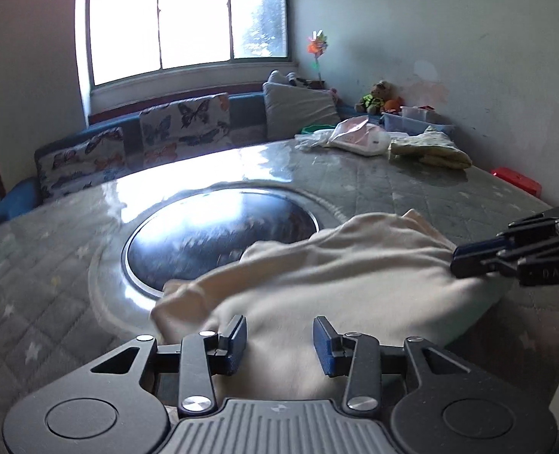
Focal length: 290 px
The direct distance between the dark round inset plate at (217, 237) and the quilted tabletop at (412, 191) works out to 31 cm.
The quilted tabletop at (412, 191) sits 42 cm from the camera.
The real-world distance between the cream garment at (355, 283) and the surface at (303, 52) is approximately 300 cm.
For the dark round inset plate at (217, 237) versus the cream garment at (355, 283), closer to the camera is the cream garment.
